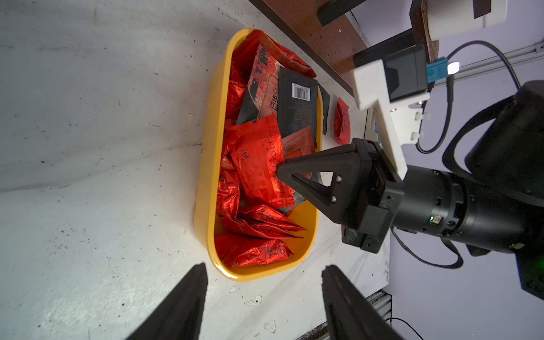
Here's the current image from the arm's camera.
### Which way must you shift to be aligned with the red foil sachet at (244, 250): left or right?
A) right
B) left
B

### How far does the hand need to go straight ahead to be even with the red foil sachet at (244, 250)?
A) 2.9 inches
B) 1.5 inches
A

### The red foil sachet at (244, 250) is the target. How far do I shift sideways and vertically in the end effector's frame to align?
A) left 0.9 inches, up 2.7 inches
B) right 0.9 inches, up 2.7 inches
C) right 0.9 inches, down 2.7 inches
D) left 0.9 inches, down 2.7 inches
D

